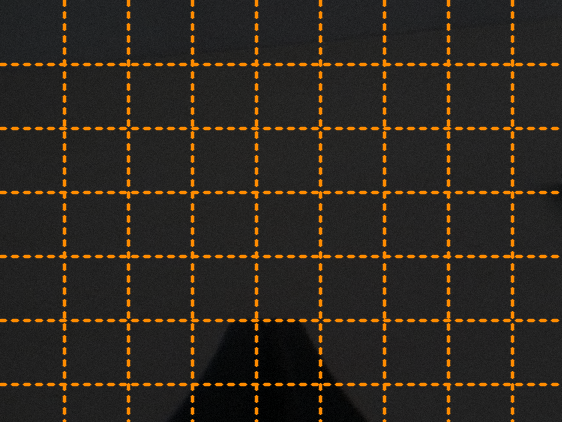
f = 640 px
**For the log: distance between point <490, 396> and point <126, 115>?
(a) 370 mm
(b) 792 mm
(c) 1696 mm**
a

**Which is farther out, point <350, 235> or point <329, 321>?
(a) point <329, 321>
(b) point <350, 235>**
b

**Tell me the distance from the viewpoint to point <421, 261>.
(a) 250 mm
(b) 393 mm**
b

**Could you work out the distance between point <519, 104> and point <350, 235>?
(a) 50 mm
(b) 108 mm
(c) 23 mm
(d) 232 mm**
d

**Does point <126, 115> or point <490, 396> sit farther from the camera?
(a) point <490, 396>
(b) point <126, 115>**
b

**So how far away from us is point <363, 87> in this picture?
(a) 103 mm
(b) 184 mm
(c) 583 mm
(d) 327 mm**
c

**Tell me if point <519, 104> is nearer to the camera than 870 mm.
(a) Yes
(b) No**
a

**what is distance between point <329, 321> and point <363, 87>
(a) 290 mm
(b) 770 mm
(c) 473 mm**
a

